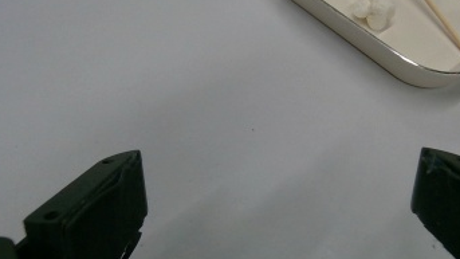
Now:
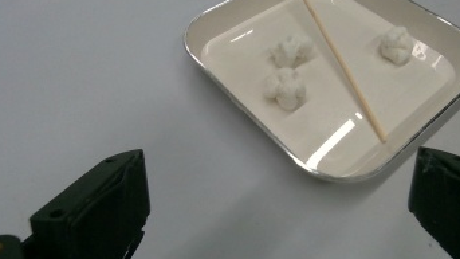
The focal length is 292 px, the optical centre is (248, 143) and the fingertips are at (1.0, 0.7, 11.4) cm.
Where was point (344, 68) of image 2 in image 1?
[424, 0]
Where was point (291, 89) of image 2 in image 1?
[385, 6]
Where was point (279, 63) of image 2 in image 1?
out of view
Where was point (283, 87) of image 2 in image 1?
[377, 5]
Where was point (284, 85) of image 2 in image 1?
[378, 3]
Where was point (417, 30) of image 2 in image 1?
out of view
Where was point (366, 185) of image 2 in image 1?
[458, 91]
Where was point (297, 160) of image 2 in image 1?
[403, 57]
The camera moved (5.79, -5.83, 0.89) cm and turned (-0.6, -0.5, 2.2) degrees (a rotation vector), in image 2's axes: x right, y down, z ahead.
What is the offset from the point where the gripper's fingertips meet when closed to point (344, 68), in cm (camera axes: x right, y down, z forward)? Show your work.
Same point in image 1: (424, 0)
Lens distortion: small
Without the rotation = (424, 0) rotated by (0.6, 0.5, -2.2) degrees = (423, -11)
Parallax in x = 423 − 344 = 79 px
Pixels from centre = 423 − 248 = 175 px
Depth = (focal length × move right − pixels from centre × move ahead) ÷ parallax = (292 × 5.79 − 175 × 0.89) ÷ 79 = (1690.68 − 155.75) ÷ 79 = 1534.93 ÷ 79 = 19.4 cm
Right of the camera = (x − centre x) × depth ÷ focal length = (344 − 248) × 19.4 ÷ 292 = 6.4 cm
Down from the camera = (y − centre y) × depth ÷ focal length = (68 − 143) × 19.4 ÷ 292 = -5.0 cm
From the fingertips = (right, down, depth) − fingertips = (6.4, -5.0, 19.4) − (1.0, 0.7, 11.4) = (5.4, -5.7, 8.0) cm
If I closed now, would that point be between the fingertips? no
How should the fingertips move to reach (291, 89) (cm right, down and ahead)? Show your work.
Same point in image 1: (385, 6)
Lens distortion: small
Without the rotation = (385, 6) rotated by (0.6, 0.5, -2.2) degrees = (383, -4)
Parallax in y = -4 − 89 = -93 px
Pixels from centre = -4 − 143 = -147 px
Depth = (focal length × move down − pixels from centre × move ahead) ÷ parallax = (292 × (-5.83) − (-147) × 0.89) ÷ (-93) = (-1702.36 − (-130.83)) ÷ (-93) = -1571.53 ÷ (-93) = 16.9 cm
Right of the camera = (x − centre x) × depth ÷ focal length = (291 − 248) × 16.9 ÷ 292 = 2.5 cm
Down from the camera = (y − centre y) × depth ÷ focal length = (89 − 143) × 16.9 ÷ 292 = -3.1 cm
From the fingertips = (right, down, depth) − fingertips = (2.5, -3.1, 16.9) − (1.0, 0.7, 11.4) = (1.5, -3.8, 5.5) cm
If I closed now, would that point be between the fingertips? no
